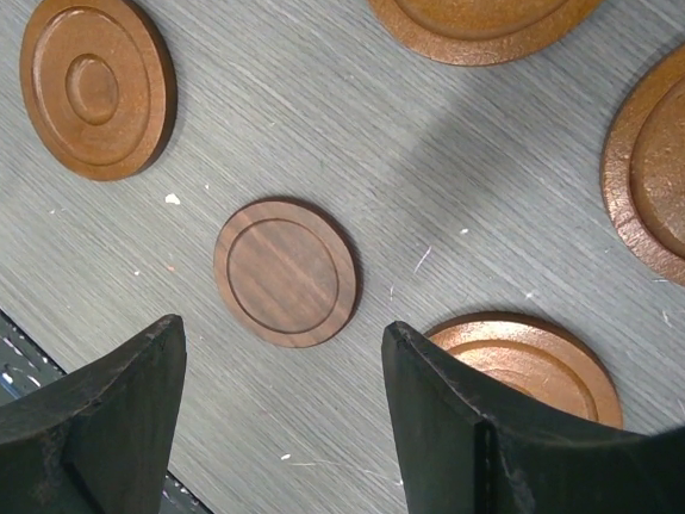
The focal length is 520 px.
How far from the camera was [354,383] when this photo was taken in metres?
0.31

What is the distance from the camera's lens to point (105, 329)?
36.2 cm

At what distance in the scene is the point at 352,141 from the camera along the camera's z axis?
0.864 ft

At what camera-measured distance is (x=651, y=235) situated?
0.23m

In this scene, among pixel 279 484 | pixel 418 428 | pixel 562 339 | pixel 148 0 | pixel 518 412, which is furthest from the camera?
pixel 279 484

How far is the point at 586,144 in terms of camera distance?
0.23 metres

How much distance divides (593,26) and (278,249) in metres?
0.18

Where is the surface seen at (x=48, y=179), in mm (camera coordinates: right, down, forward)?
(-202, -53, 336)

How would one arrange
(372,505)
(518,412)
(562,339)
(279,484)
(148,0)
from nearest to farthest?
(518,412) < (562,339) < (148,0) < (372,505) < (279,484)

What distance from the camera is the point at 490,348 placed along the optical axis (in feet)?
0.87

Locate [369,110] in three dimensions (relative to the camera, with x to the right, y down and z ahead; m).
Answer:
(0.013, -0.072, 0.256)

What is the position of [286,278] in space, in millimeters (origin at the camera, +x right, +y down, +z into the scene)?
(-32, 12, 293)

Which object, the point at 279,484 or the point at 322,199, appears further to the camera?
the point at 279,484

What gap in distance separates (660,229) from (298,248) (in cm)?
16.7

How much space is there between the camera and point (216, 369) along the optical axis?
340 millimetres

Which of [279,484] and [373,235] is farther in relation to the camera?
[279,484]

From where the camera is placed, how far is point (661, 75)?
210 mm

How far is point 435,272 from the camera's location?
0.27 meters

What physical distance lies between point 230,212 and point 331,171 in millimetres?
68

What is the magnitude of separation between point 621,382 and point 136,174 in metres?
0.29

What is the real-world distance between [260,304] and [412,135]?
0.13m
